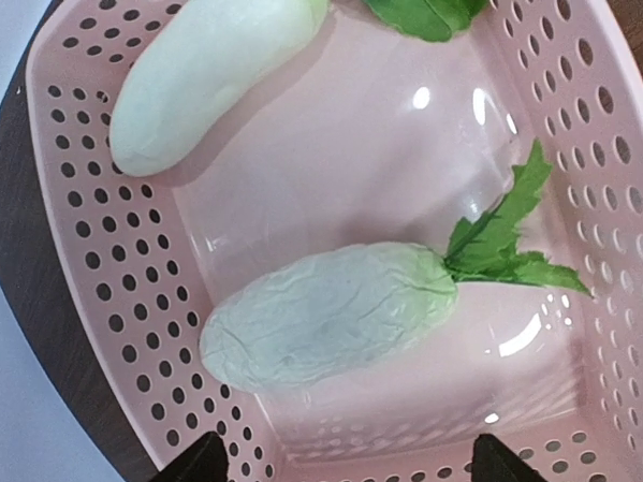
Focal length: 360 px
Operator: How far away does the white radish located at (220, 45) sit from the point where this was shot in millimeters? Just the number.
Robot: 117
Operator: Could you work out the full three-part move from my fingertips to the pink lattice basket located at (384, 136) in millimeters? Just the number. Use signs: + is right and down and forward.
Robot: (+16, -77, +106)
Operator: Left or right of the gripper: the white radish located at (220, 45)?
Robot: left
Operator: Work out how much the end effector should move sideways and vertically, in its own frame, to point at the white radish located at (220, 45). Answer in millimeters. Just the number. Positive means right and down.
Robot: (-51, -118)
